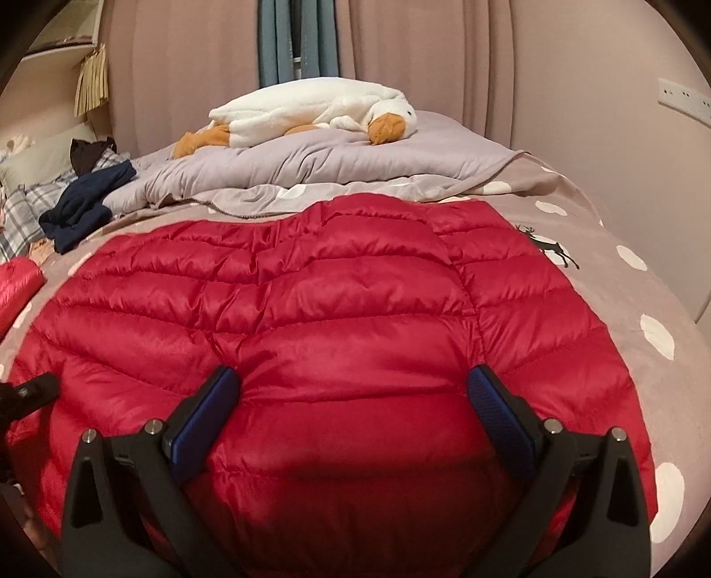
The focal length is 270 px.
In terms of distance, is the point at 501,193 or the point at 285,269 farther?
the point at 501,193

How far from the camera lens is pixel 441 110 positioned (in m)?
1.071

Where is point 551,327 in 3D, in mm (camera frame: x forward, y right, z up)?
(121, 107, -20)

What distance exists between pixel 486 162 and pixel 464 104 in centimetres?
93.0

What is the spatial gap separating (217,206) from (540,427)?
1.648 ft

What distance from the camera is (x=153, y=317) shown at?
0.132m

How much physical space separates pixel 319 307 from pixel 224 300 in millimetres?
56

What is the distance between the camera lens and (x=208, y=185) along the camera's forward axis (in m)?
0.445

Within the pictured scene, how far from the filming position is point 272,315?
133 millimetres

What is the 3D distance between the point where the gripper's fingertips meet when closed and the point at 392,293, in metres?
0.039

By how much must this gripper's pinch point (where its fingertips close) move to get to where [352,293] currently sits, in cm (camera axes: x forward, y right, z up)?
(0.0, -0.3, 3.6)

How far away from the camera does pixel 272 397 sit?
0.109 meters

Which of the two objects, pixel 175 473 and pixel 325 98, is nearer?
pixel 175 473

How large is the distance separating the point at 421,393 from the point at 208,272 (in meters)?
0.137

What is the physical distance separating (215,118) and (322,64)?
2.279ft

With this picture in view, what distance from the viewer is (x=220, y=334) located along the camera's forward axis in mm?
131

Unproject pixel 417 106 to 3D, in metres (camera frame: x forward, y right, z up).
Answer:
(1.063, 0.292, 0.881)

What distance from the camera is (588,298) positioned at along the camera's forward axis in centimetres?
21.2

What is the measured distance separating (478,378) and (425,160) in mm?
474

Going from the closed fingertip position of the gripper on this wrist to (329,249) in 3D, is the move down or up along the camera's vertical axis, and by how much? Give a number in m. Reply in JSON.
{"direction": "up", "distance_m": 0.060}

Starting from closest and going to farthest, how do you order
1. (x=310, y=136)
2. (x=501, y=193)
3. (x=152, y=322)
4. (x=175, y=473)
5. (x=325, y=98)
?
(x=175, y=473), (x=152, y=322), (x=501, y=193), (x=310, y=136), (x=325, y=98)

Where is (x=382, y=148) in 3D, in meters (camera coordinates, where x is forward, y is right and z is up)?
(0.490, 0.052, 0.283)

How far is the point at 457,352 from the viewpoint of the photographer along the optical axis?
118mm

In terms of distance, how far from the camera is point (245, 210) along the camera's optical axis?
1.346 ft

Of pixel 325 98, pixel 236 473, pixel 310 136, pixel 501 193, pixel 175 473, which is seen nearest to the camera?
pixel 175 473

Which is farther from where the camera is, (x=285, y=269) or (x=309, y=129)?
(x=309, y=129)

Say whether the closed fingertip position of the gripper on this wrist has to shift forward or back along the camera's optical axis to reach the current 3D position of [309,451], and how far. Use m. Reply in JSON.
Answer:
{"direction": "back", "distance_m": 0.039}
